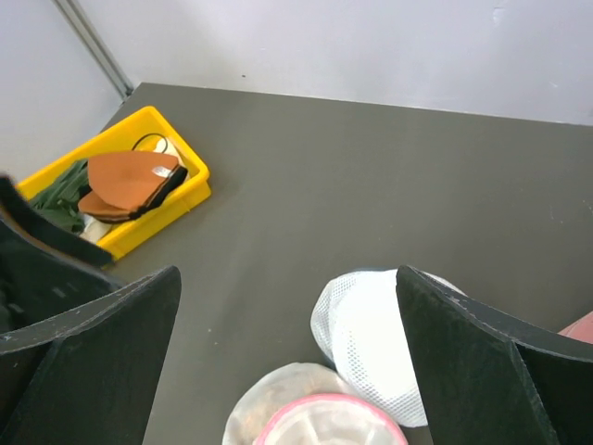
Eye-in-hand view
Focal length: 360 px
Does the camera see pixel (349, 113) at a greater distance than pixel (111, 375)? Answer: Yes.
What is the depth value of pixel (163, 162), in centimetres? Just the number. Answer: 57.3
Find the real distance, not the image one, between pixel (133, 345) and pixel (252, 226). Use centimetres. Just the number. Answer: 46.9
